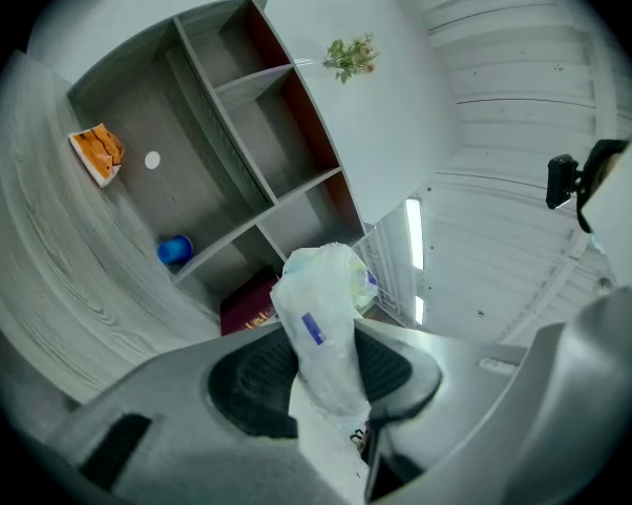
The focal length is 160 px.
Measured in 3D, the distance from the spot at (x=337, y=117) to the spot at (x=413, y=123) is 510 millimetres.
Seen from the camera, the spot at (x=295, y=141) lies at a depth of 445 millimetres.
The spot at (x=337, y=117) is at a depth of 457 millimetres.
